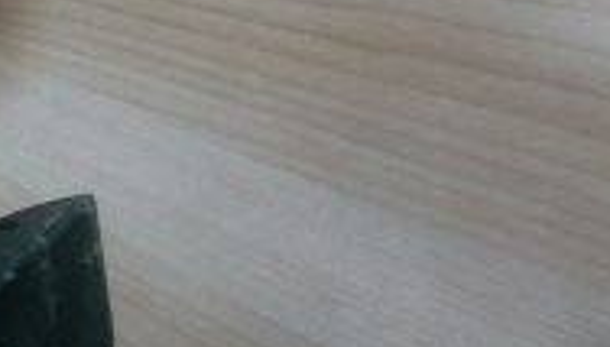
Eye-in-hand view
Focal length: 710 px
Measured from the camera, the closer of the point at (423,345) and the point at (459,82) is the point at (423,345).
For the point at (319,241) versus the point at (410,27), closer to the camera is the point at (319,241).
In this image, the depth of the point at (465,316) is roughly 0.117 meters.
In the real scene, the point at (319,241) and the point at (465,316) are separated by 0.029 meters, point to point.
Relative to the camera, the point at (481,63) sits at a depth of 0.141 meters.
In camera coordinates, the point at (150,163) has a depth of 0.136 meters.
